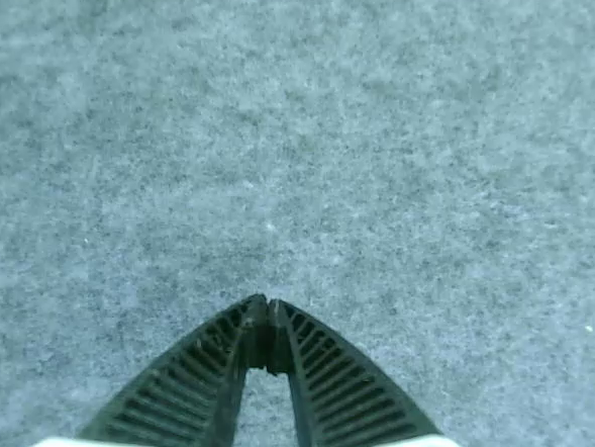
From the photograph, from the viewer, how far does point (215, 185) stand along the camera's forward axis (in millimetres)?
151

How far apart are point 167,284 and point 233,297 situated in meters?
0.02

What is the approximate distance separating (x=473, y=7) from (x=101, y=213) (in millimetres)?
144

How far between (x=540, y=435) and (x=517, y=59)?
0.12m

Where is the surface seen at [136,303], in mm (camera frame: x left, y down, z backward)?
(51, 25, -145)

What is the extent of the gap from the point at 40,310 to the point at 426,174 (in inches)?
5.18

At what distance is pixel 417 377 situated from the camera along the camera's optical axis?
0.457ft

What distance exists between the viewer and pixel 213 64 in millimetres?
158

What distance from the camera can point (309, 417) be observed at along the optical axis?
0.09m

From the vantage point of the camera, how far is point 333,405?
3.50 inches

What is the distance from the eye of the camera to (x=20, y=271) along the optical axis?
149 mm

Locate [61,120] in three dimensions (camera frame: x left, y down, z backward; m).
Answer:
(0.080, -0.035, -0.157)

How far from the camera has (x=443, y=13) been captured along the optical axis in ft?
0.52

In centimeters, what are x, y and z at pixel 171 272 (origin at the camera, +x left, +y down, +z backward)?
(4.0, 1.6, -14.6)

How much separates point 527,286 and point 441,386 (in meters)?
0.04

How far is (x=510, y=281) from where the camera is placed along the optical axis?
14.3cm

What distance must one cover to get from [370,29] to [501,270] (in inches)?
3.62

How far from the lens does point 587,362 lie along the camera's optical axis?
0.453 feet
